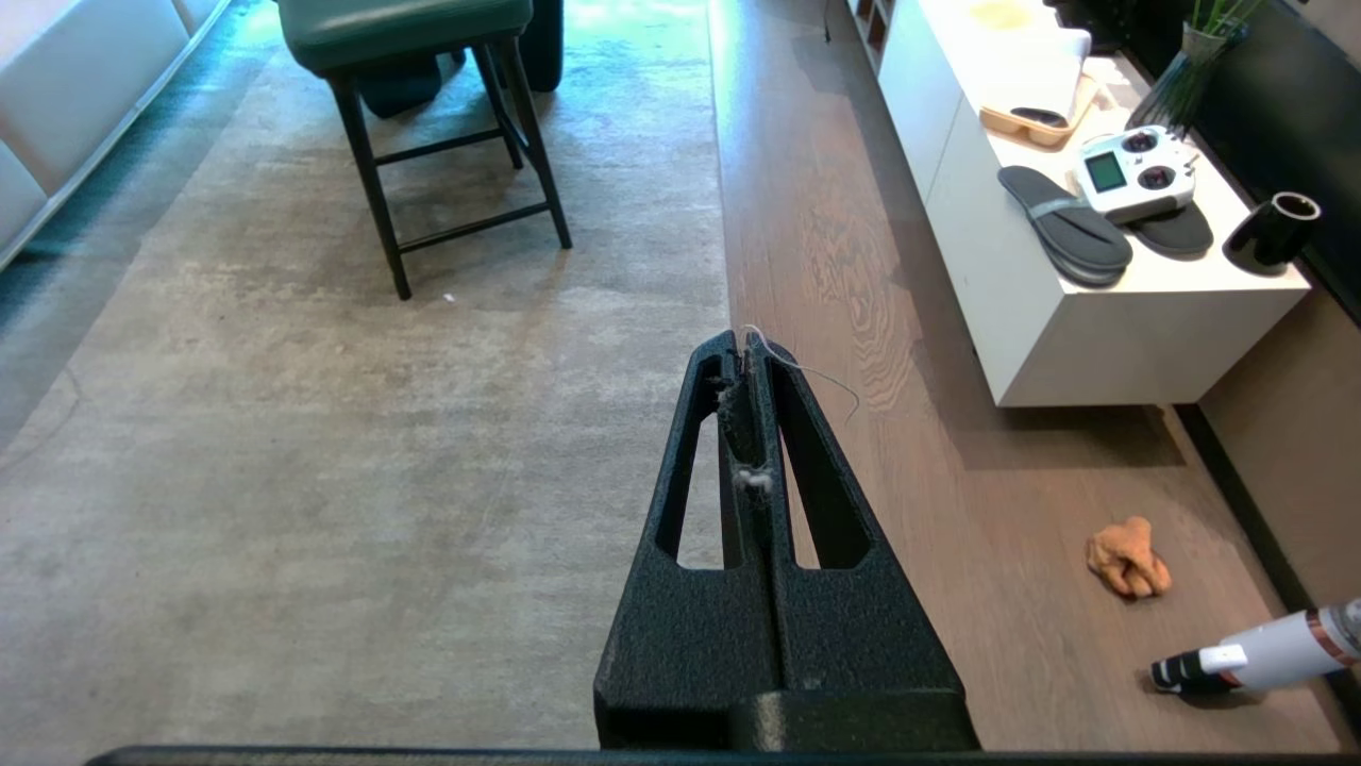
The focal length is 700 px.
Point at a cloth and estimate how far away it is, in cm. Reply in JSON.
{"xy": [1128, 559], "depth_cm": 114.9}
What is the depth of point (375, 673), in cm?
110.6
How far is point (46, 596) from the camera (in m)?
1.19
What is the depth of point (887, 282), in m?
1.63
